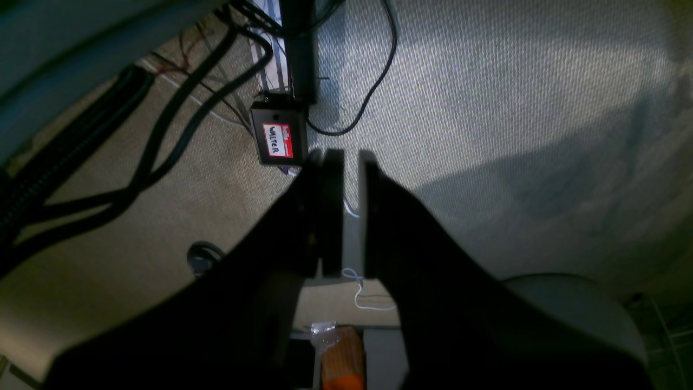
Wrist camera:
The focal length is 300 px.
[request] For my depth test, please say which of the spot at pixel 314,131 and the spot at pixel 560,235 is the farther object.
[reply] spot at pixel 560,235
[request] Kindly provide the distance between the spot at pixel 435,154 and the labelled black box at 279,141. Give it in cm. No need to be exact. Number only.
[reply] 35
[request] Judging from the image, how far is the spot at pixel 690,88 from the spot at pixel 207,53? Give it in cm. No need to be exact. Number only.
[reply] 92
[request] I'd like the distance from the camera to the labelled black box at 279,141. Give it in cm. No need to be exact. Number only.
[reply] 58
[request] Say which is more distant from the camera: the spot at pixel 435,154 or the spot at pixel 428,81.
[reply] spot at pixel 435,154
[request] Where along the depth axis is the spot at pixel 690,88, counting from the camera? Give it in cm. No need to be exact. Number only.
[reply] 56
